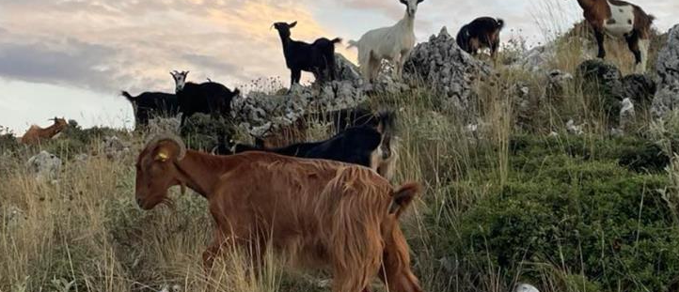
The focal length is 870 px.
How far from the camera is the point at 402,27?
58.0ft

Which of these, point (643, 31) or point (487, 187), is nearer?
point (487, 187)

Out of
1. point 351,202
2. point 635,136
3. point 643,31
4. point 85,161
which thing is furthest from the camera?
point 643,31

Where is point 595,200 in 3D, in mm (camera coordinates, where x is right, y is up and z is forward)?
(2072, -440, 7047)

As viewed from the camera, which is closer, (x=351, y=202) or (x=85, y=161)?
(x=351, y=202)

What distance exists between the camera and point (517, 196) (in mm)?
7276

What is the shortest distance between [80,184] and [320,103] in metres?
5.40

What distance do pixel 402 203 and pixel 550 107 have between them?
6.79 m

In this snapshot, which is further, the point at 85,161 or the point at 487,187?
the point at 85,161

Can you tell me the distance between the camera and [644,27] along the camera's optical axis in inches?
627

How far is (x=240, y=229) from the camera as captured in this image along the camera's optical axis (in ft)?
19.7

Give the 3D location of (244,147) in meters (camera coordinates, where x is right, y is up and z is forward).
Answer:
(-0.87, -0.02, 7.95)

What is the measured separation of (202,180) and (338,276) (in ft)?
4.98

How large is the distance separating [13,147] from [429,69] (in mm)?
8713

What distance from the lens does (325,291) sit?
658cm

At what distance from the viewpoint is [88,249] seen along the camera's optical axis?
7.43 metres

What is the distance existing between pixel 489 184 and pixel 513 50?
12539mm

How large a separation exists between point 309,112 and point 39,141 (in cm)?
815

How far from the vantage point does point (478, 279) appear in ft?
22.5

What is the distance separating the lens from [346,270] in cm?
528

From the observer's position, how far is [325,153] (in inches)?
310

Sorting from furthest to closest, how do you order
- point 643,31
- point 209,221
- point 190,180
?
point 643,31 → point 209,221 → point 190,180

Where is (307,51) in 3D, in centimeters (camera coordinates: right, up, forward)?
(-66, 198, 1807)
